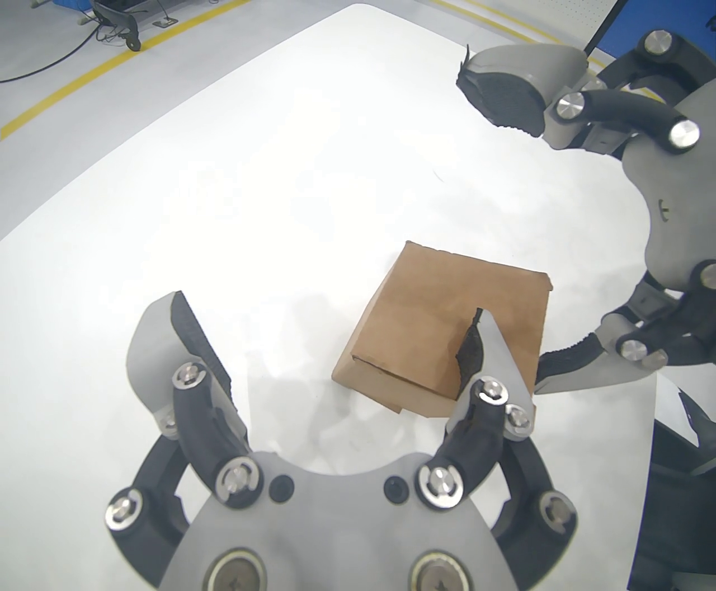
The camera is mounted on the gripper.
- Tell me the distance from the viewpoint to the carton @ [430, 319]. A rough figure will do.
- 136mm.
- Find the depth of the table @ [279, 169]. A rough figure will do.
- 275mm.
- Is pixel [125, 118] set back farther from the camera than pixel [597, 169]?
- Yes.
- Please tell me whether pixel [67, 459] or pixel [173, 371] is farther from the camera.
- Pixel [67, 459].
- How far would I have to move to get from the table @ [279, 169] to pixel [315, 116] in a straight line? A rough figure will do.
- 100mm.
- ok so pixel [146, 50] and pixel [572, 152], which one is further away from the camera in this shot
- Pixel [146, 50].
